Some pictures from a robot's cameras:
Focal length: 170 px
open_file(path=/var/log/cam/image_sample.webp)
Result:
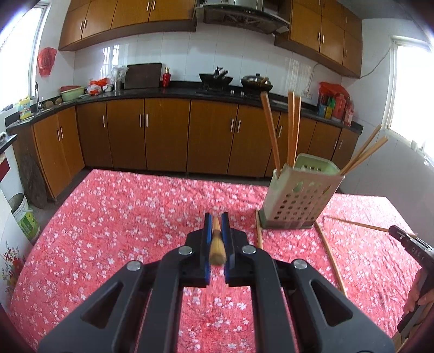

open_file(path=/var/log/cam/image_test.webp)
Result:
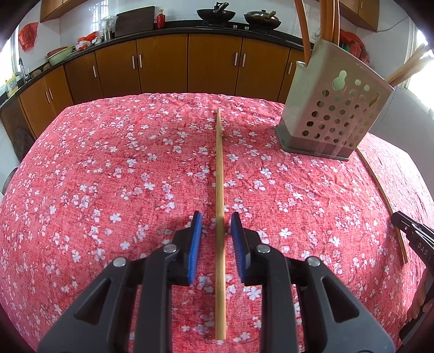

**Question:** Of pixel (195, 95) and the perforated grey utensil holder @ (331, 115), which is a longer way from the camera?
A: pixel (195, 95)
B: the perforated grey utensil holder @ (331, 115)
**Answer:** A

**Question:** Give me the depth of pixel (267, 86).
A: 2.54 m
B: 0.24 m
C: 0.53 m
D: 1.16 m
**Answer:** D

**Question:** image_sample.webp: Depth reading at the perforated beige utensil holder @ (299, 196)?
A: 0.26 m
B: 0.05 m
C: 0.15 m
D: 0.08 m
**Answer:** A

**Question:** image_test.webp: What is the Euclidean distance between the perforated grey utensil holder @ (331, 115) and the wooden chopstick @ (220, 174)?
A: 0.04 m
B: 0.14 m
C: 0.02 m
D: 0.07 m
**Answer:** B

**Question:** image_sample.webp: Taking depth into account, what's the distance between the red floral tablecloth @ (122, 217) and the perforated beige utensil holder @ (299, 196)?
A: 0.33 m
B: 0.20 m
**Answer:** A

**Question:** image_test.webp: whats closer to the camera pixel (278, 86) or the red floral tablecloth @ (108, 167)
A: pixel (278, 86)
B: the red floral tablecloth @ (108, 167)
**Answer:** B

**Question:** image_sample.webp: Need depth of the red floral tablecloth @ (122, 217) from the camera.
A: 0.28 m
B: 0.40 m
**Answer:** A

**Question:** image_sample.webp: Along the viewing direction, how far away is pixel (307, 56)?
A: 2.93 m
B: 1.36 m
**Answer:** B

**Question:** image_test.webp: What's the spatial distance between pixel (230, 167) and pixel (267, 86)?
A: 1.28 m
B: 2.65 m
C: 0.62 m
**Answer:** A

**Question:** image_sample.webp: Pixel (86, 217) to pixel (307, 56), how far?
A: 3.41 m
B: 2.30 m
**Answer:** B

